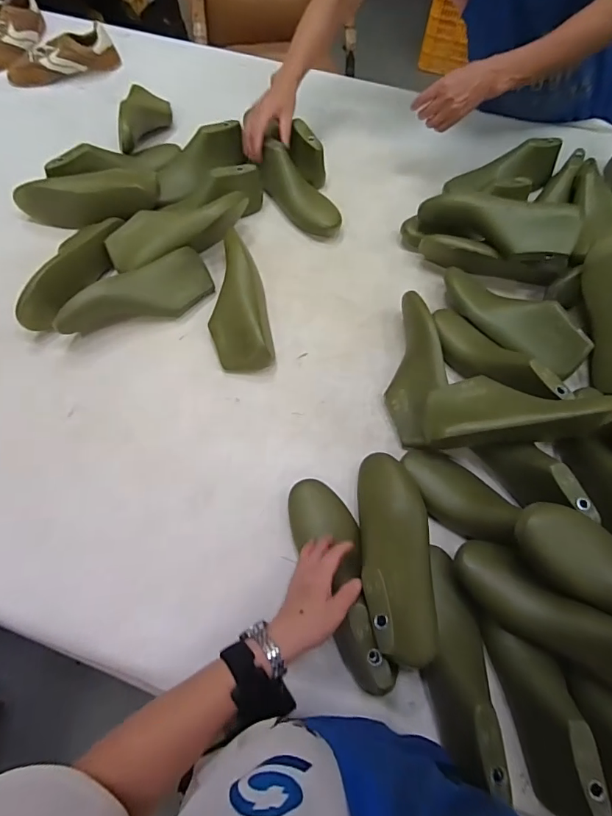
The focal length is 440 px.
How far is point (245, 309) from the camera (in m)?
0.701
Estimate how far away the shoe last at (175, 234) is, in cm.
78.6
